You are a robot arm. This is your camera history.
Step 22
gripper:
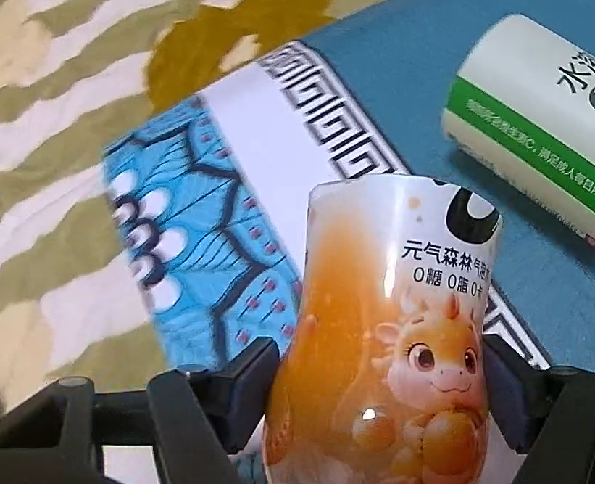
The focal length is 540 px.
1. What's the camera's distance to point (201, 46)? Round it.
Looks like 56 cm.
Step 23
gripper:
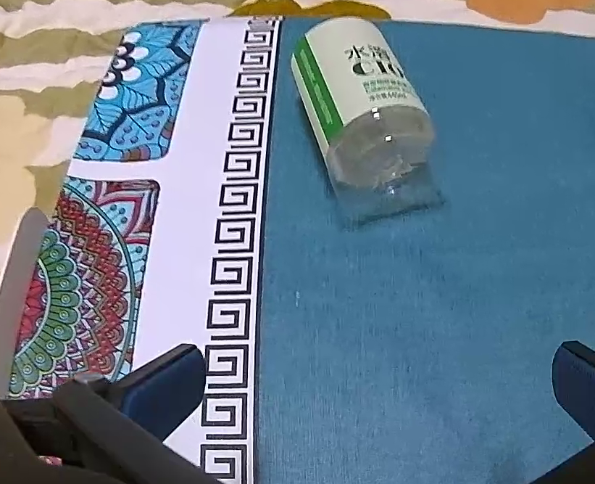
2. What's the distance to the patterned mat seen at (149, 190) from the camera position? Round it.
It's 32 cm away.
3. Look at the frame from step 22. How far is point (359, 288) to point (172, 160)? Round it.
Just about 17 cm.
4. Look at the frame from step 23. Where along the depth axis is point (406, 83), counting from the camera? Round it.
That's 28 cm.
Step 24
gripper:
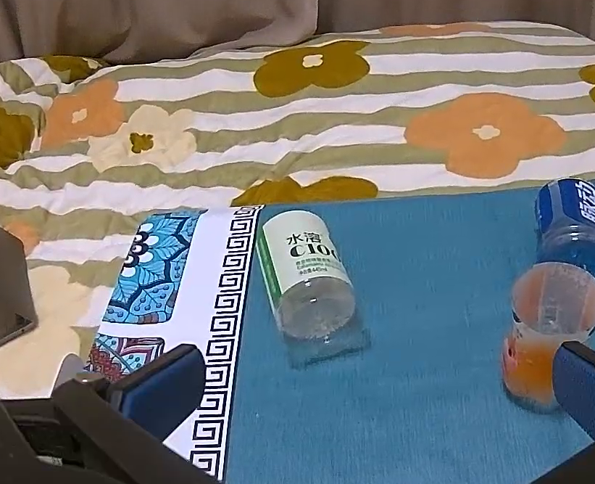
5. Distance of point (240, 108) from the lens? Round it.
I'd say 113 cm.
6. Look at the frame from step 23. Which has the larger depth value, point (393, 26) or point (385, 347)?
Point (393, 26).
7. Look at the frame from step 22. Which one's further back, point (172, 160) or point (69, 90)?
Point (69, 90) is the farther one.
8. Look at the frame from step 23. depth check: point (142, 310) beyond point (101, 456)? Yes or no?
Yes
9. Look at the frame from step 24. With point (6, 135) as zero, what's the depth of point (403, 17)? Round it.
Point (403, 17) is farther by 31 cm.
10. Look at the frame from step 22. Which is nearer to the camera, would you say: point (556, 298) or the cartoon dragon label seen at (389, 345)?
The cartoon dragon label seen at (389, 345), by the look of it.
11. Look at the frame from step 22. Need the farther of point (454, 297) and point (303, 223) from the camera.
Point (303, 223) is further.
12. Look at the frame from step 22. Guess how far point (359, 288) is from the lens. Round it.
It's 12 cm away.
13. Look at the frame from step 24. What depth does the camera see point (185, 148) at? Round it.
Around 106 cm.
